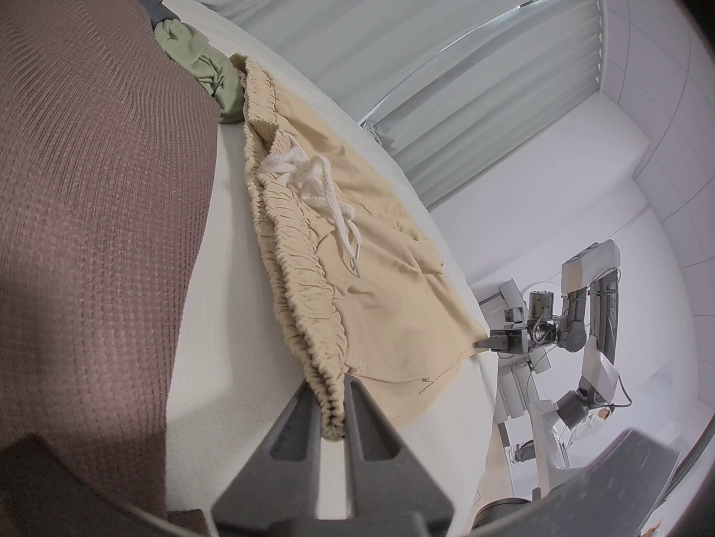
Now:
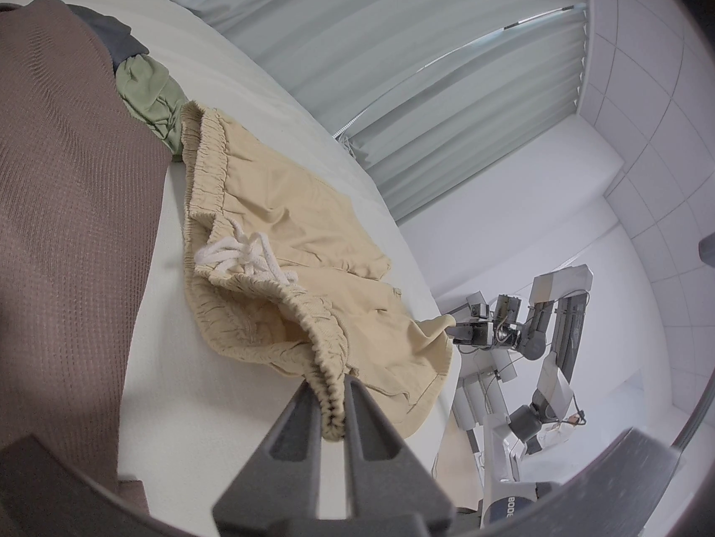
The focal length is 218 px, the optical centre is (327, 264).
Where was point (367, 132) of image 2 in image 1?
[392, 117]
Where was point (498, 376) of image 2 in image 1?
[531, 367]
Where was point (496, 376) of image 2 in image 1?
[530, 367]
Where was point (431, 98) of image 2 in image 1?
[455, 79]
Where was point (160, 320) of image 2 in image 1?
[221, 281]
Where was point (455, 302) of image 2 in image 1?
[488, 291]
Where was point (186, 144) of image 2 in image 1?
[236, 100]
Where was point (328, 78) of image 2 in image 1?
[349, 63]
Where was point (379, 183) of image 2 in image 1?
[406, 169]
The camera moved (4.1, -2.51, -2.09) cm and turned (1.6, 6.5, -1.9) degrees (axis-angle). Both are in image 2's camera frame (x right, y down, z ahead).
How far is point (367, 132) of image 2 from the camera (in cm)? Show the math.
In image 1: (392, 117)
Lens distortion: too large to triangulate
Estimated depth ~ 131.3 cm
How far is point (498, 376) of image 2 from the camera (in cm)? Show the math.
In image 1: (531, 367)
Lens distortion: too large to triangulate
Estimated depth ~ 176.0 cm
